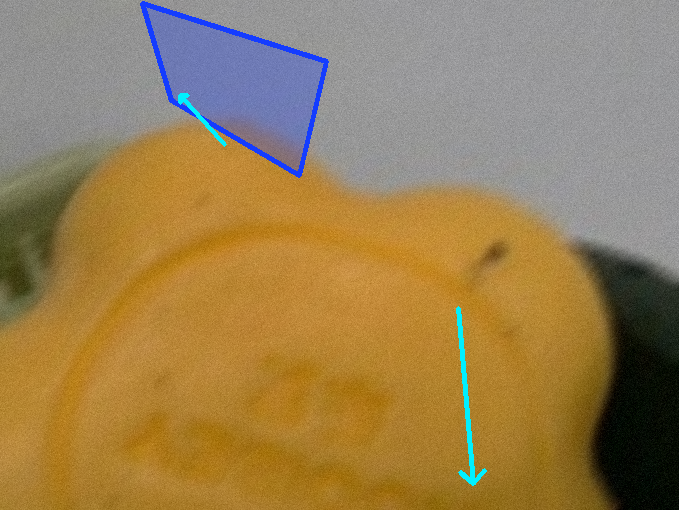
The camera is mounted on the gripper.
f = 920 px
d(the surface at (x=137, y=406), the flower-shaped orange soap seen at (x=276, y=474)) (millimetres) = 11
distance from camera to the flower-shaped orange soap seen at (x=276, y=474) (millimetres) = 67
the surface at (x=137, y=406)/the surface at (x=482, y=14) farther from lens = surface at (x=482, y=14)
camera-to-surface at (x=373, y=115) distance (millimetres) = 232
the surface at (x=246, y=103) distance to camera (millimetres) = 227
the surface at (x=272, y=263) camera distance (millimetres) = 70
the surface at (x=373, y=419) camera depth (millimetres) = 69
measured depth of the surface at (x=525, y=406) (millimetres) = 74
